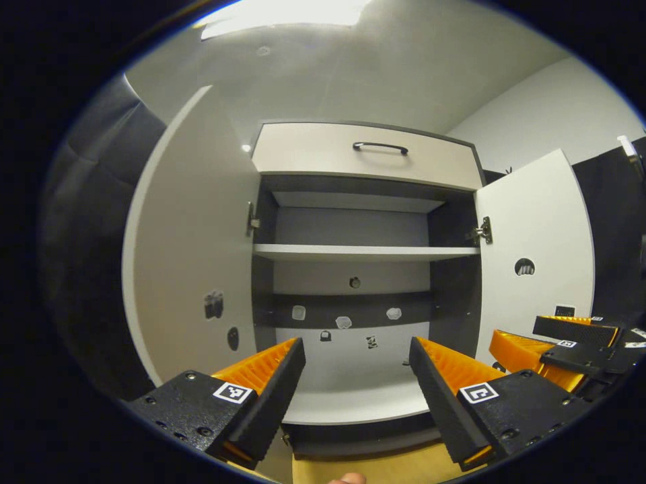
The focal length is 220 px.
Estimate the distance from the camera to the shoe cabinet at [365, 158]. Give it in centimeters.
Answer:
roughly 38.2 cm
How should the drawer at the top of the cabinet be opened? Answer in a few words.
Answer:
Pull its handle gently outward.
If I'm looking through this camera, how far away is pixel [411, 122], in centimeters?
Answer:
roughly 195.9 cm
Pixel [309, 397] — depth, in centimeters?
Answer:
roughly 50.5 cm
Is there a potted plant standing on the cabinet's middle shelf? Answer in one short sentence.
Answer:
No, the middle shelf has no potted plant on it.
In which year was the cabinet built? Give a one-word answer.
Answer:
Unknown
